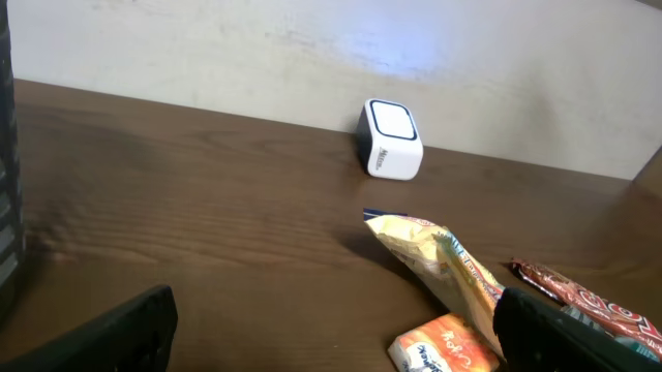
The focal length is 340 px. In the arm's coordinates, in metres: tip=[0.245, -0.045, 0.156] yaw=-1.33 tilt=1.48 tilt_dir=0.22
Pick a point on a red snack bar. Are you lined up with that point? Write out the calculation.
Red snack bar: at (619, 320)
Going straight down, the gripper lands: below the picture
Error right in the picture ≈ 0.362 m
Error up in the picture ≈ 0.172 m
Picture right, in the arm's axes = (cos(yaw), sin(yaw)) = (cos(-1.33), sin(-1.33)) = (0.238, -0.971)
Picture up, in the arm's axes = (-sin(yaw), cos(yaw)) = (0.971, 0.238)
Move = error right × picture right + error up × picture up = 0.362 × (0.238, -0.971) + 0.172 × (0.971, 0.238) = (0.253, -0.311) m
New position = tip + move = (0.245, -0.045) + (0.253, -0.311) = (0.498, -0.356) m
Distance to move = √(0.253² + (-0.311)²) = 0.401 m
Lined up (within 0.02 m)? 0.401 ≥ 0.02, so no
